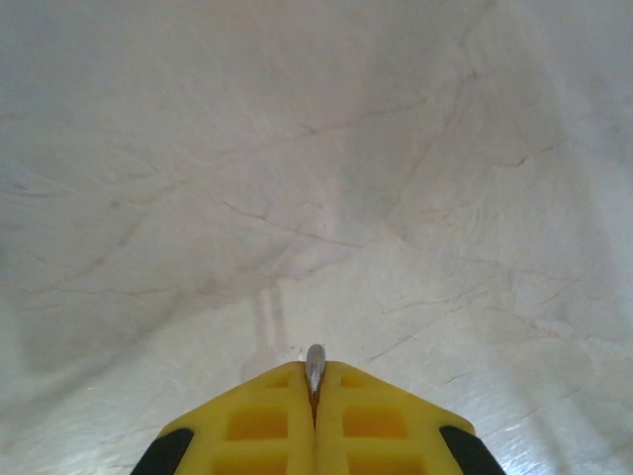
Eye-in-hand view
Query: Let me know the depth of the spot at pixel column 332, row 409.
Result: 68 millimetres
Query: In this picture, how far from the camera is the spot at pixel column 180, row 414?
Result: 133 millimetres
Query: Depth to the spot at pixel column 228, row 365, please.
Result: 140 millimetres
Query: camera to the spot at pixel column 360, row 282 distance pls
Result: 164 millimetres
